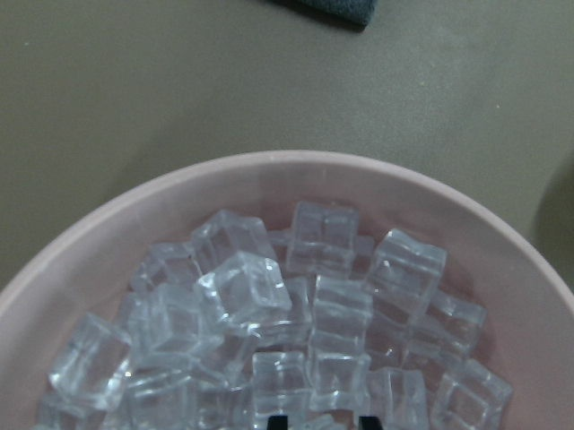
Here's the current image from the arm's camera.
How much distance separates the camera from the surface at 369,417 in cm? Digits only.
13.4
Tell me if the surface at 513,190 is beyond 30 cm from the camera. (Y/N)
N
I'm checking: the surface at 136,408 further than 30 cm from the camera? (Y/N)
N
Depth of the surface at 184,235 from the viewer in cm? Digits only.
15.6
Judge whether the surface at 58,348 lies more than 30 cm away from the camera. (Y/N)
N
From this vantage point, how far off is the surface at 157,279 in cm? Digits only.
15.4
